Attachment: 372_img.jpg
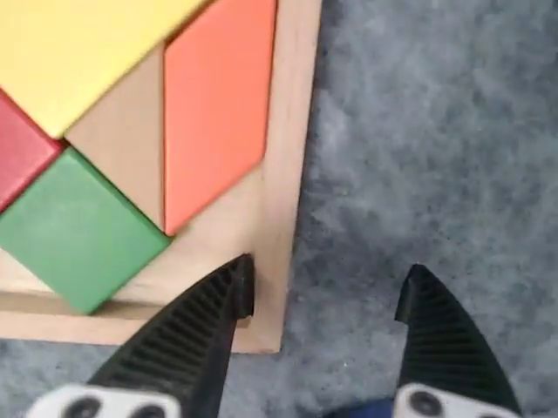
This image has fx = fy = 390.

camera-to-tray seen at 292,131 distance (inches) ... 4
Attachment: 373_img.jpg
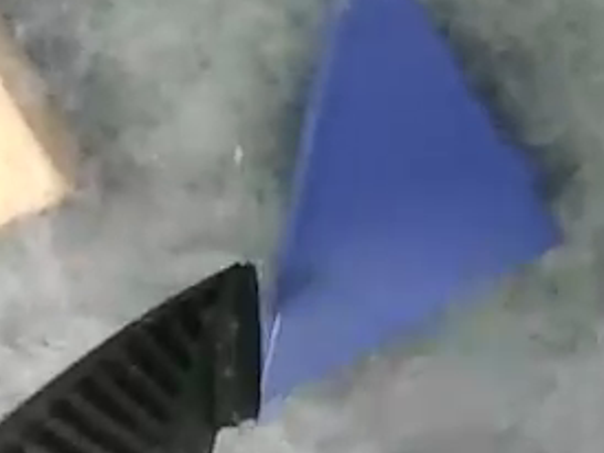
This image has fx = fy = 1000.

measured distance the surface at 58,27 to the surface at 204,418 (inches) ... 2
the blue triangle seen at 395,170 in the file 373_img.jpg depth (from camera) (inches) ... 5
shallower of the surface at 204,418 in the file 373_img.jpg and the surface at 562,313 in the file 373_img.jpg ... surface at 204,418 in the file 373_img.jpg
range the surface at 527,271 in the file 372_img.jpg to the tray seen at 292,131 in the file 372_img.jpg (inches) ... 3
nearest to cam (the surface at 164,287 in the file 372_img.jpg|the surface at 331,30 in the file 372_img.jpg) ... surface at 331,30 in the file 372_img.jpg
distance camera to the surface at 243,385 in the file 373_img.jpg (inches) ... 5
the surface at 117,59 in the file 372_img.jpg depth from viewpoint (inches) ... 4
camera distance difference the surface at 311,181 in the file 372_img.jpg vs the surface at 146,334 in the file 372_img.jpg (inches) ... 1
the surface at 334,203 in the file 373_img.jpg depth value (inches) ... 5
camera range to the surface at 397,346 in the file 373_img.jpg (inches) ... 6
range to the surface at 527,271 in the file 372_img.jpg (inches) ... 5
